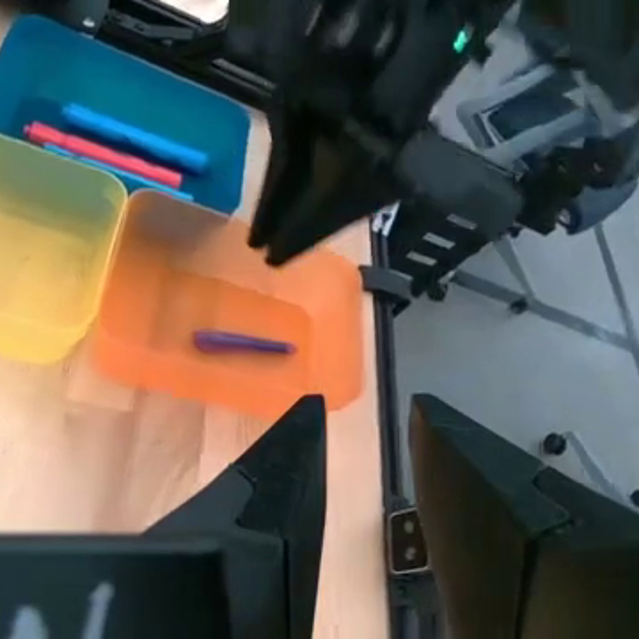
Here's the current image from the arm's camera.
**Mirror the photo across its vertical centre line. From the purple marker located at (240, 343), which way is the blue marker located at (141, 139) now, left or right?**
right

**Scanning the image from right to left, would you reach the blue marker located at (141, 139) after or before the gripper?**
after

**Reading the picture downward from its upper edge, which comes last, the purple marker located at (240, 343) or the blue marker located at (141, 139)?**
the purple marker

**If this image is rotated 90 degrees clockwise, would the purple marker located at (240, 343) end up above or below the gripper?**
above

